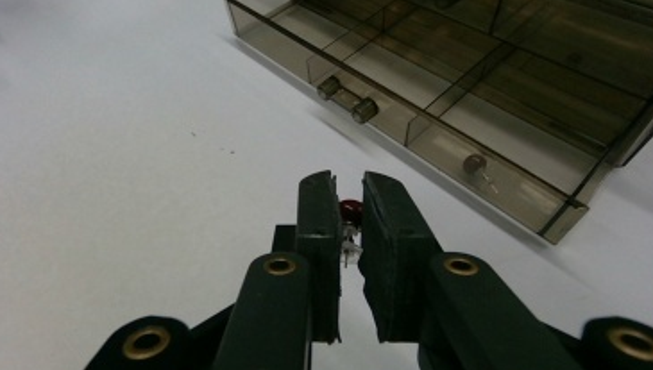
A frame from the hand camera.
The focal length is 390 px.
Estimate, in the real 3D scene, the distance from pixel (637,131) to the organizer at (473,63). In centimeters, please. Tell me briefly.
The actual distance between pixel (637,131) and the organizer at (473,63) is close to 8.2 cm.
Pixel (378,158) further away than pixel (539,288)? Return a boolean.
true
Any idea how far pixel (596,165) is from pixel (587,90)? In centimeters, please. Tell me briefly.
Taking depth into account, pixel (596,165) and pixel (587,90) are 4.7 cm apart.
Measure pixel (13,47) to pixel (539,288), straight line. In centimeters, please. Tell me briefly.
The segment joining pixel (13,47) and pixel (539,288) has a length of 38.0 cm.
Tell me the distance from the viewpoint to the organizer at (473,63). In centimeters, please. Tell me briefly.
The organizer at (473,63) sits 21.5 cm from the camera.
